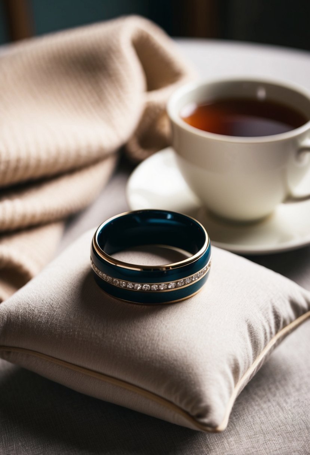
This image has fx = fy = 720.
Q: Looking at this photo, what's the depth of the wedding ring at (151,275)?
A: ~133 mm.
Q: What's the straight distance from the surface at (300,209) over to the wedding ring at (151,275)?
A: ~68 mm.
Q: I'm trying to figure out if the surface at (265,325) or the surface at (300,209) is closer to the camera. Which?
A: The surface at (265,325).
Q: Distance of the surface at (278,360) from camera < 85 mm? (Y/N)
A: N.
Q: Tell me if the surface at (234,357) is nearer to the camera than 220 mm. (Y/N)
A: Y.
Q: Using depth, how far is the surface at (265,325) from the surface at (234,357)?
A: ~12 mm.
